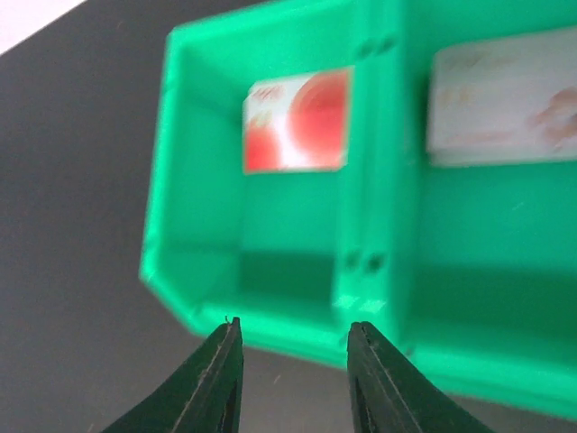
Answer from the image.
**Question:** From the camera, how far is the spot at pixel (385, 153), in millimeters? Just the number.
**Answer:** 137

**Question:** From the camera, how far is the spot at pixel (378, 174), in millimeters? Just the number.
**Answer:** 137

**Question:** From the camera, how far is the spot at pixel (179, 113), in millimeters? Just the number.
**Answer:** 197

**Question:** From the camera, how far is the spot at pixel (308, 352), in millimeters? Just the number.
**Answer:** 188

